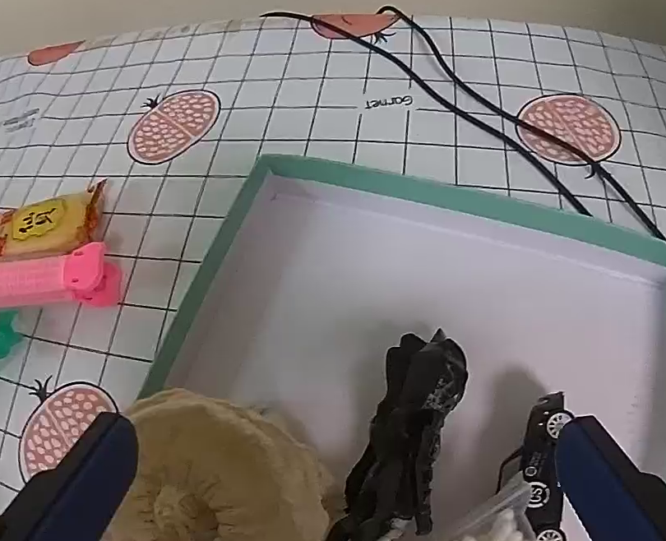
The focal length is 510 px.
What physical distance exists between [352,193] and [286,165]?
0.037 metres

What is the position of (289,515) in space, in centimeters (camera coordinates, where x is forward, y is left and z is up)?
(13.8, 1.3, -7.3)

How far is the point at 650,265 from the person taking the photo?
21.2 centimetres

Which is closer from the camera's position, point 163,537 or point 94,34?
point 163,537

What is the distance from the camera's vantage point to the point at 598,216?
0.815 ft

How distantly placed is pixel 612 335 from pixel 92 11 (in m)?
0.503

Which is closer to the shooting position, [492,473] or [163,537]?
[163,537]

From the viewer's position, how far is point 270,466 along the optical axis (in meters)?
0.141

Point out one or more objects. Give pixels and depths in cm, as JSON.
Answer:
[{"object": "shallow teal-rimmed white box", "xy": [464, 216], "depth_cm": 24.1}, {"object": "small black toy car", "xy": [540, 479], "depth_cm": 16.1}, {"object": "beige knitted hat", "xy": [226, 520], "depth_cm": 13.9}]

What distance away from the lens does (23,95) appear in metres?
0.380

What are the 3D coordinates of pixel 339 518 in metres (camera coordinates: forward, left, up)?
(0.179, -0.002, -0.096)

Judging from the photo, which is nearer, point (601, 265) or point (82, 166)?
point (601, 265)

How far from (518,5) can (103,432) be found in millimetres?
420

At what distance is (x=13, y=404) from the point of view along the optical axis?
239mm

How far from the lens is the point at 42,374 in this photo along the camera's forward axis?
246mm

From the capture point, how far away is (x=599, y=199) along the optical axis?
0.830 feet

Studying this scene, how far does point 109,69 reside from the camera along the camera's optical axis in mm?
374
